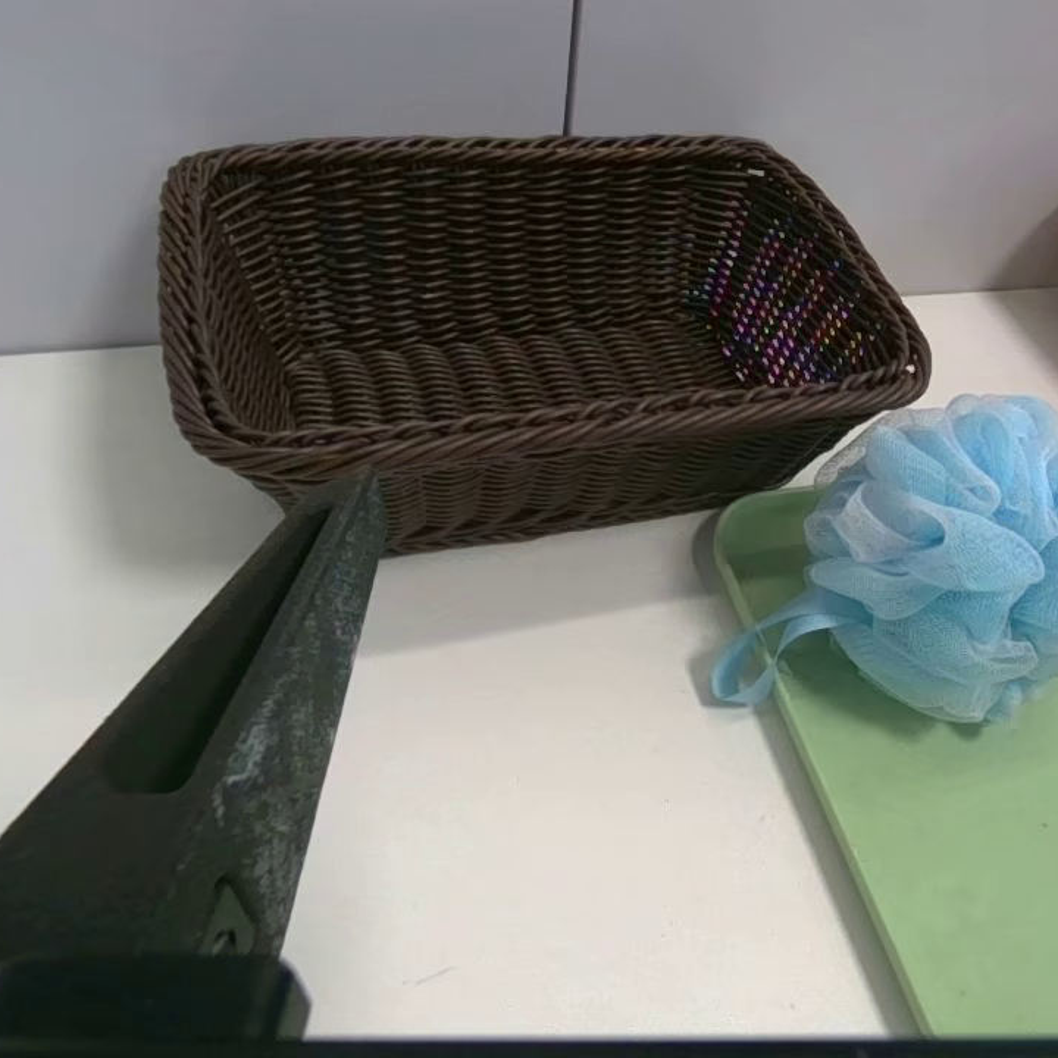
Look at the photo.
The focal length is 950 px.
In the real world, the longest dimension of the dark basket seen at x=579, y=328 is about 296 mm.
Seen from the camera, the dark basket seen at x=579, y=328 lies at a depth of 514 mm.
